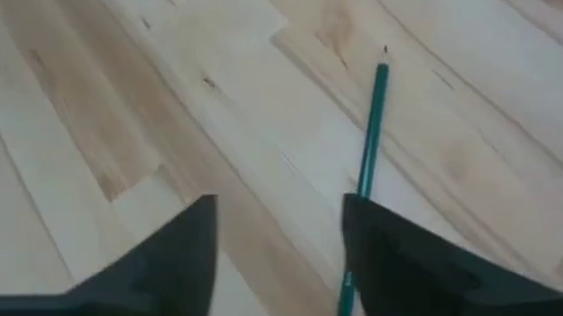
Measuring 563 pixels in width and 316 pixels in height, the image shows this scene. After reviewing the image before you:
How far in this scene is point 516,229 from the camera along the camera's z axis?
0.787 ft

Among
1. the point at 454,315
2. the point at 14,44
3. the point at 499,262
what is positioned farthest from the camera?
the point at 14,44

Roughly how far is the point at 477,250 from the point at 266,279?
0.386 feet

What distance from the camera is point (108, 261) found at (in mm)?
252

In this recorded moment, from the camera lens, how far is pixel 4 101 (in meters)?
0.30

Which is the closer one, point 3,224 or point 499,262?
point 499,262

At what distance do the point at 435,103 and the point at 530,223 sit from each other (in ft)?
0.28

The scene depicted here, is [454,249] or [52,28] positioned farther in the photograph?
[52,28]

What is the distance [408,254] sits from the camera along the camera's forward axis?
0.07m

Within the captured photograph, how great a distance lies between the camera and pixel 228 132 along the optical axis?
10.73 inches

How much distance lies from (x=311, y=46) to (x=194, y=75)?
0.282 ft

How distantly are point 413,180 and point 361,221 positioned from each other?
17.0 centimetres

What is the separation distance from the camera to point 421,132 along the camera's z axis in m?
0.26

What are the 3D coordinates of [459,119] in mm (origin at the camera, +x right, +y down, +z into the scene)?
(108, -24, 262)

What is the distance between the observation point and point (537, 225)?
240mm

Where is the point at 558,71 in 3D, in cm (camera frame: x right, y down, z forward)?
(16.9, -5.4, 26.6)

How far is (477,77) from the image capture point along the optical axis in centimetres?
26.9

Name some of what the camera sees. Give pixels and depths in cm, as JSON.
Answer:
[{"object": "green pencil", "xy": [363, 176], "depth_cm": 25.4}]
